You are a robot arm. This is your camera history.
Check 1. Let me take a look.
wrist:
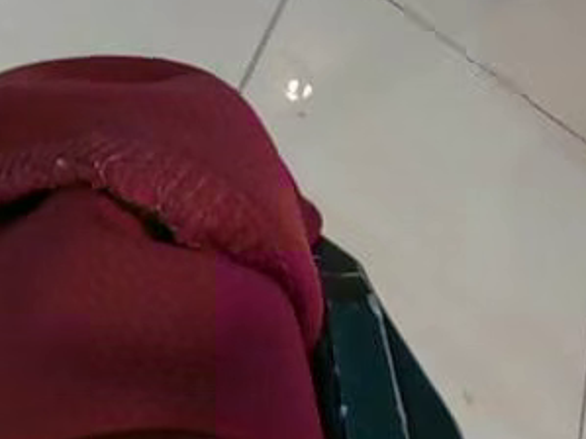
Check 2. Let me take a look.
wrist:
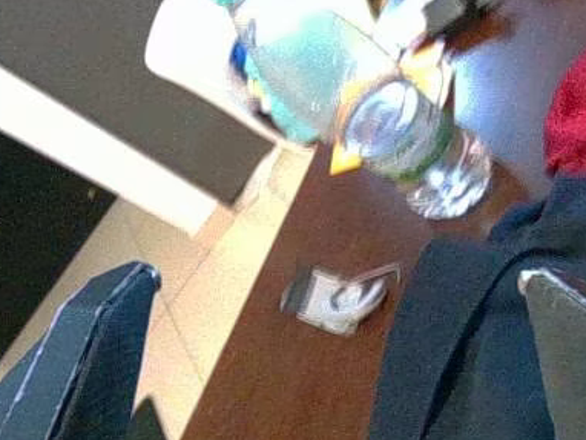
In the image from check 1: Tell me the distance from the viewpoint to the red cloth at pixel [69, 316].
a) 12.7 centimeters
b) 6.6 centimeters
b)
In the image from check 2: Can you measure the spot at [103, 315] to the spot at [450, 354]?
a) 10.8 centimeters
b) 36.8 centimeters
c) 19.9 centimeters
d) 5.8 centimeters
c)
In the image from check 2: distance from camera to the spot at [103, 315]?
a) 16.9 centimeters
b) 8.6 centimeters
b)
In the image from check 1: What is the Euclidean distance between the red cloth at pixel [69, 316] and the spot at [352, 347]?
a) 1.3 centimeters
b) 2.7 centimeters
b)
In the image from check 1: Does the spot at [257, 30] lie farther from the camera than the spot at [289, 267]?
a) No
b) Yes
b)
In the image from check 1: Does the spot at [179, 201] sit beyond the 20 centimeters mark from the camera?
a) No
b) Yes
a)
